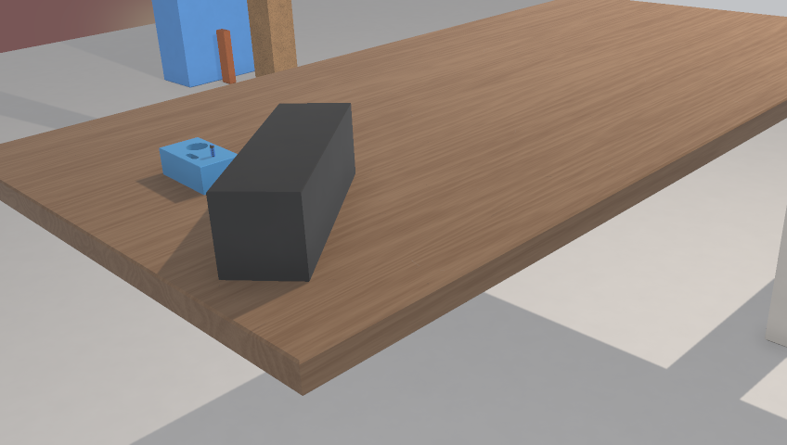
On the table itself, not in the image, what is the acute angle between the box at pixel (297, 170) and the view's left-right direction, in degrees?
roughly 83°
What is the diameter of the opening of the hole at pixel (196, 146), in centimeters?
roughly 2.4 cm
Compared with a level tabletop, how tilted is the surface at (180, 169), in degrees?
roughly 90°
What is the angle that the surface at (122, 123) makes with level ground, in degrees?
roughly 0°
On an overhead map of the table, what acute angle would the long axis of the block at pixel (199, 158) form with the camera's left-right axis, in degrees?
roughly 48°
